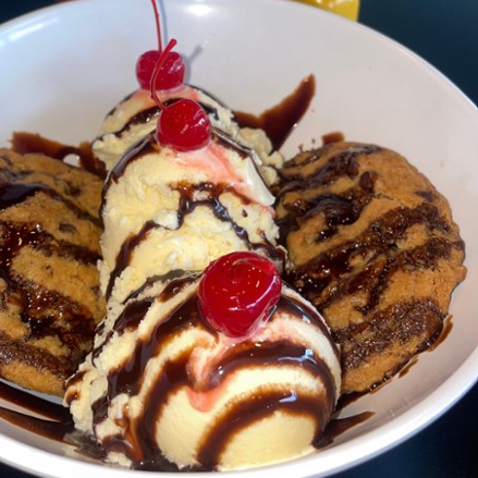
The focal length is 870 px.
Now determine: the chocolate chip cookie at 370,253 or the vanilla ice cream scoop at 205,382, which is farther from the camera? The chocolate chip cookie
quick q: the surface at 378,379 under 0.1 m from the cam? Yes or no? No
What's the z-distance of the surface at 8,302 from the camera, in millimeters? 278 mm
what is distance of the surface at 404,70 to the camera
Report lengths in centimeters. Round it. 33 cm
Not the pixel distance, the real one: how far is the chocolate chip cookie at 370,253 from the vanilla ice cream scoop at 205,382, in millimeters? 81 mm
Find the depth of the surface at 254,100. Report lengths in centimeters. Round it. 37 cm
